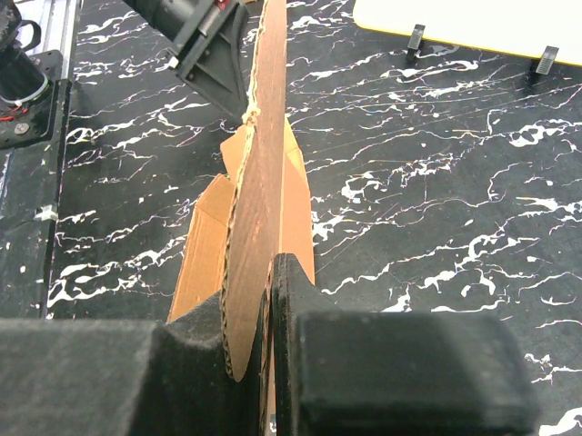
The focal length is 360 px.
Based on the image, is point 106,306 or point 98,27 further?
point 98,27

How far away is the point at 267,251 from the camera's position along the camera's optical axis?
0.339 feet

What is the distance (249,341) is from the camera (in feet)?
0.256

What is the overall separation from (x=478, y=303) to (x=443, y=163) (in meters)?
0.151

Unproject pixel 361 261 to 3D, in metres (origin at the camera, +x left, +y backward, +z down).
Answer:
(-0.064, -0.329, 0.037)

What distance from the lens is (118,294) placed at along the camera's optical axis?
33.8 cm

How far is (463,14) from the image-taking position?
0.430 metres

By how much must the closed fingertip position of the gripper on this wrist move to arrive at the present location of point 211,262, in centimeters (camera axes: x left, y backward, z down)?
(6.0, -15.6, 1.8)

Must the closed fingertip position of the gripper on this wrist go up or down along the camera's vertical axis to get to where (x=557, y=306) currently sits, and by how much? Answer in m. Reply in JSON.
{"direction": "down", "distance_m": 0.053}

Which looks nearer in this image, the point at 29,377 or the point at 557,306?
the point at 29,377

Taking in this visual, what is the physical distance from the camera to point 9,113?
0.490m

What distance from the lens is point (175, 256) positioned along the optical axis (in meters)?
0.353

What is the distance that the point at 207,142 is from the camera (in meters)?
0.427

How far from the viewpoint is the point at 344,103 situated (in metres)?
0.435

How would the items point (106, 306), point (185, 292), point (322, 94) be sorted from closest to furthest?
1. point (185, 292)
2. point (106, 306)
3. point (322, 94)

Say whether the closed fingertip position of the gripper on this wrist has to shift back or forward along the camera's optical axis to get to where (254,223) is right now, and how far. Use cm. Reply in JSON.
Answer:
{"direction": "back", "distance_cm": 6.5}

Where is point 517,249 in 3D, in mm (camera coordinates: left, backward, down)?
(-203, -318, 25)

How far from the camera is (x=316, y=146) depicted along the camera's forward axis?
405mm

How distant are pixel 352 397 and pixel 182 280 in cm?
25.8

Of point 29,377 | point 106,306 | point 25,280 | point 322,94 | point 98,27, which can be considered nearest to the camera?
point 29,377

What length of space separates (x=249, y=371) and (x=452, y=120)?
0.405m

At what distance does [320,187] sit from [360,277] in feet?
0.348

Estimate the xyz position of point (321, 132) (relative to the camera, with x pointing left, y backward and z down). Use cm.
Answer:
(-3.4, -41.5, -10.3)

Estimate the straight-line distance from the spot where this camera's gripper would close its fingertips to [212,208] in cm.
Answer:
19.3

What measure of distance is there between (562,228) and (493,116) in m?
0.147

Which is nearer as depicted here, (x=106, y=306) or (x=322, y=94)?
(x=106, y=306)

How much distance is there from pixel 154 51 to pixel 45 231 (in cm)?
31.3
